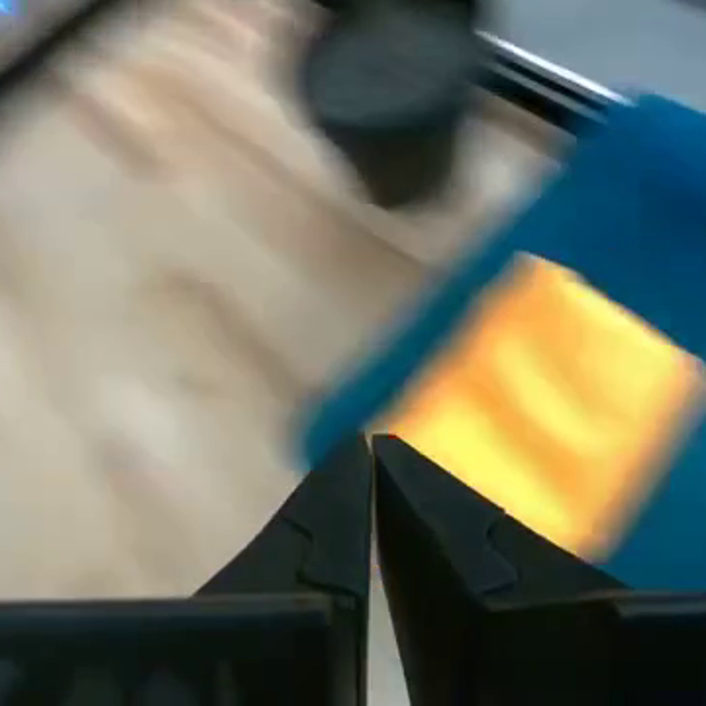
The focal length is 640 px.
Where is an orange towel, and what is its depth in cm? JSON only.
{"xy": [550, 408], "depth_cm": 29.2}
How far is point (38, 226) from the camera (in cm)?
50.8
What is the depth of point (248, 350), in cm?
39.9
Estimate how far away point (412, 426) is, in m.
0.308
